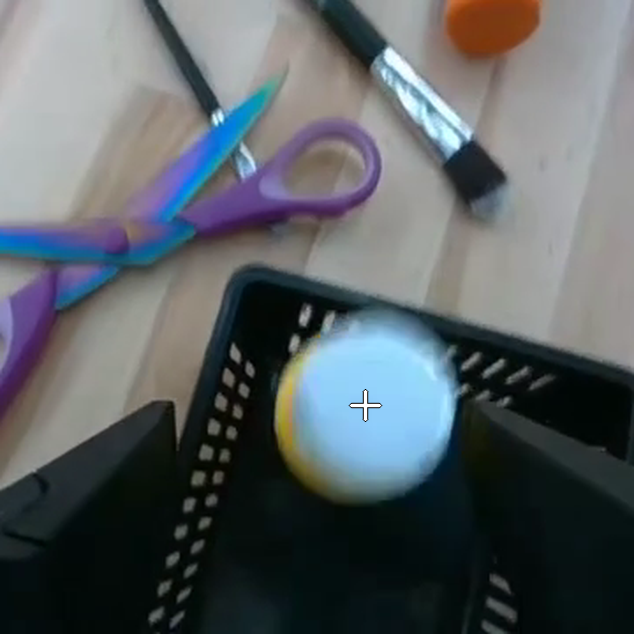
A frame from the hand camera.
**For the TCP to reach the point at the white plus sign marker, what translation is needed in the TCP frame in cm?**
Right by 0.6 cm, up by 1.1 cm, back by 1.4 cm.

